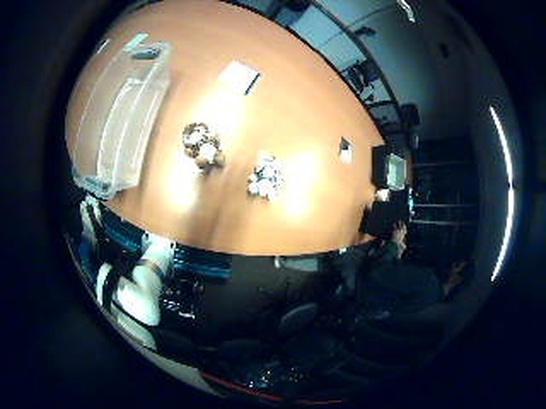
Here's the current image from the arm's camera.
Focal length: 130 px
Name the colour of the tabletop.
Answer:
Orange-brown
Tell me the distance from the camera to pixel column 374, row 229. [cm]
Answer:
82.9 centimetres
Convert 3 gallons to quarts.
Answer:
12 quarts
So is the spot at column 393, row 171 further from the camera than 60 centimetres, would you say? Write 1 for yes and 0 for no.
Answer:
1
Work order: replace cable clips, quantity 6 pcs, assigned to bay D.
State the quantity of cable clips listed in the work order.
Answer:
The work order lists 6 pcs of cable clips.
i need the depth for pixel column 306, row 210
[cm]
Answer:
62.2 centimetres
What is the range offset of the orange-brown wooden table at column 290, row 103 behind pixel column 238, row 123, in cm?
Answer:
15.0 centimetres
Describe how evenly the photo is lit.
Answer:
Unevenly, with bright glare and dark areas
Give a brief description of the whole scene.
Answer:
A fisheye view shows a wooden table with a clear plastic container, two small clusters of objects and some white, flat items on it. A person's arm in a light sleeve is near the edge of the table, and the rest of the room is mostly dark.
